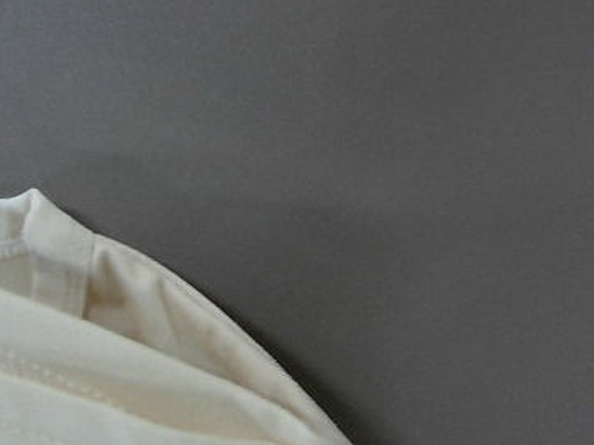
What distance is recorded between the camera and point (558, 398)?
0.203 meters

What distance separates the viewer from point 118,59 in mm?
209

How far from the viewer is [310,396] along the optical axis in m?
0.207

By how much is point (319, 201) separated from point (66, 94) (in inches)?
3.06

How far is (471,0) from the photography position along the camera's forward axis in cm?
20.2

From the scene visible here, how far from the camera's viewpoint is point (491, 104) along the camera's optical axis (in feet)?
0.665

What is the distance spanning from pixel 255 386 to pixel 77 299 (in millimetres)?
56

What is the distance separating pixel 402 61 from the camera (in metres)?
0.204

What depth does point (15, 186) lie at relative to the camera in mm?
211

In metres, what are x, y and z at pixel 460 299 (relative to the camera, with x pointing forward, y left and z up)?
(0.204, -0.043, -0.020)

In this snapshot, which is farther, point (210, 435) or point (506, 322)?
point (506, 322)

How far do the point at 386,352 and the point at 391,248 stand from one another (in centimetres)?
2.7

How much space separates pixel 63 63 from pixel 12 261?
58mm

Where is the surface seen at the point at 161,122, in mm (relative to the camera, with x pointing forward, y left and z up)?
(208, 38, 28)

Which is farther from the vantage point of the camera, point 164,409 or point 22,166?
point 22,166

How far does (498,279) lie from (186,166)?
0.290 feet

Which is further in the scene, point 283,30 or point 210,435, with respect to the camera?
point 283,30

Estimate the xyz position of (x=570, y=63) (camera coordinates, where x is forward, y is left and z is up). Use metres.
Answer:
(0.201, -0.072, 0.042)

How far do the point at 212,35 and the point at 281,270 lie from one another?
0.068 metres

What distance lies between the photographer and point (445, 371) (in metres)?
0.205

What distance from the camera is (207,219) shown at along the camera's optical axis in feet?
0.682
